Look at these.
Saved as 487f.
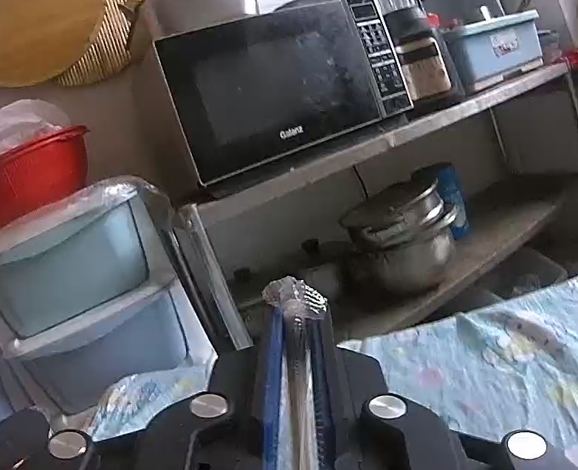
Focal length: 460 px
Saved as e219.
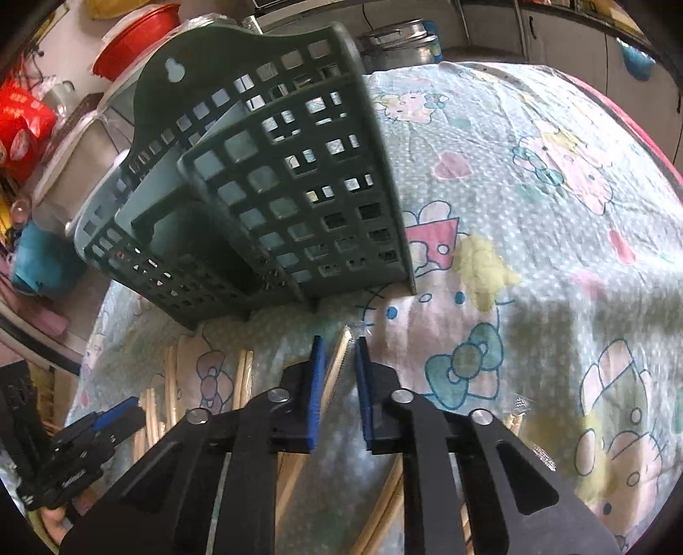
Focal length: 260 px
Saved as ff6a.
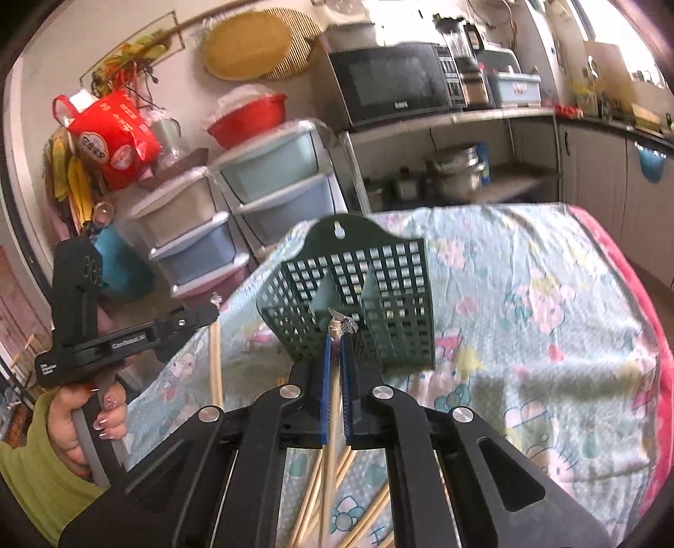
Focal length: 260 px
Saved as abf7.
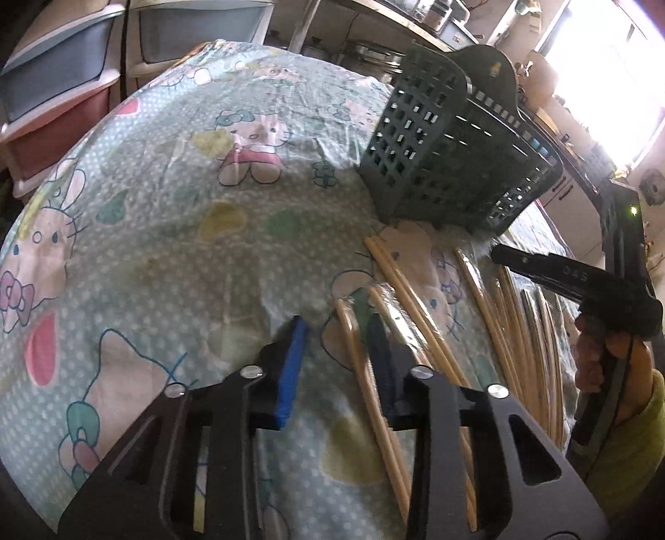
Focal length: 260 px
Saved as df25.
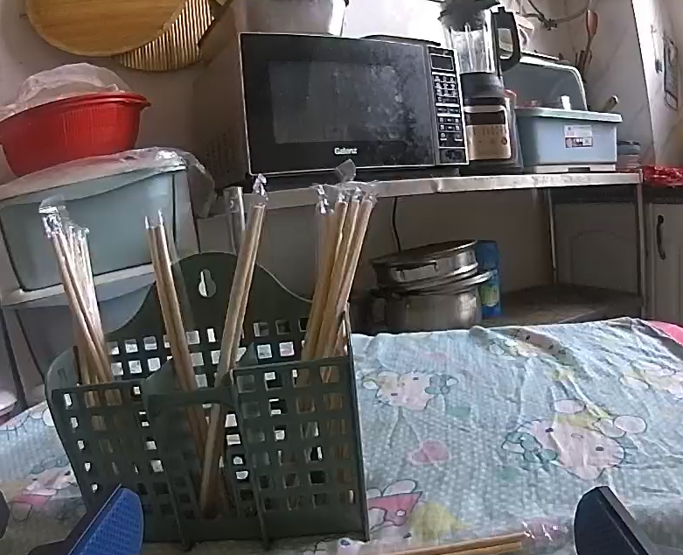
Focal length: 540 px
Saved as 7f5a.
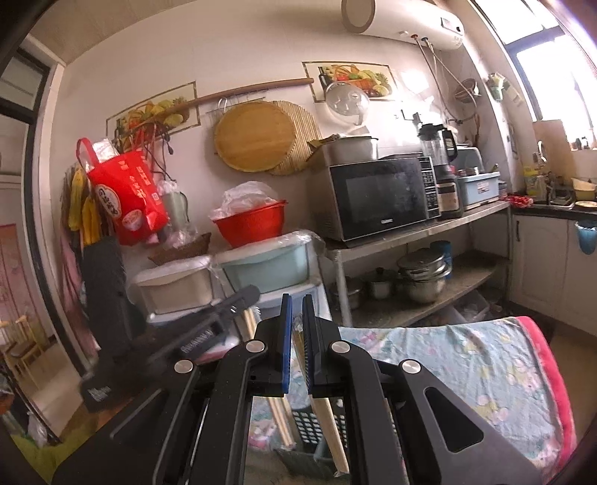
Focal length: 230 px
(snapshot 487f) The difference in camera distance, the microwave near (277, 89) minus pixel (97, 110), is -0.192 metres.
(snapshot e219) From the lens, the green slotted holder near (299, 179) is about 0.080 metres away.
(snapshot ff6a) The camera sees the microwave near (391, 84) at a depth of 0.633 metres.
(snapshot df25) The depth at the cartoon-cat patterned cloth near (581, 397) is 0.422 metres.
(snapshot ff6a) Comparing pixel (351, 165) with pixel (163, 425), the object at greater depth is pixel (351, 165).
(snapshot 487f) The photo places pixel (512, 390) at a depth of 0.372 metres.
